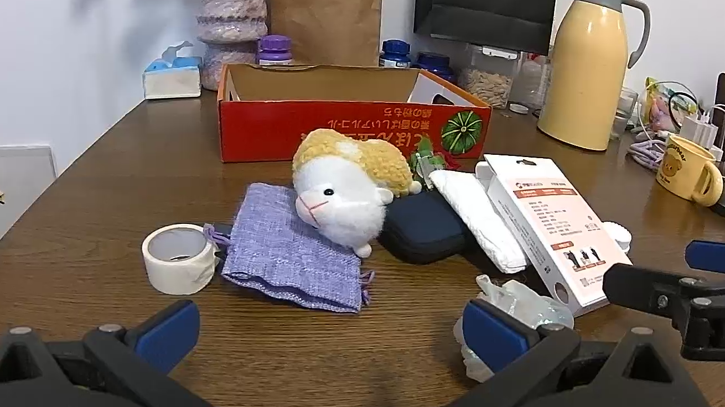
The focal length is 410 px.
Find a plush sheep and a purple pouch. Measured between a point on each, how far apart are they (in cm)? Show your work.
Plush sheep: pixel (345, 179), depth ≈ 28.8 cm
Purple pouch: pixel (278, 255), depth ≈ 26.7 cm
Gap in the image plane ≈ 6.7 cm
Depth gap = 28.8 - 26.7 = 2.1 cm
Straight-line distance = √(gap in the image plane² + depth gap²) = √(6.7² + 2.1²) = 7.0 cm
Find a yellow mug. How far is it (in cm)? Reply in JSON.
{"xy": [687, 172], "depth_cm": 46.1}
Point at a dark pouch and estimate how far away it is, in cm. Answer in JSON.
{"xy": [422, 229], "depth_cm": 31.0}
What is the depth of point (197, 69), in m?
0.663
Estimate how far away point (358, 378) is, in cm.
21.5
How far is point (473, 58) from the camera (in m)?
0.725
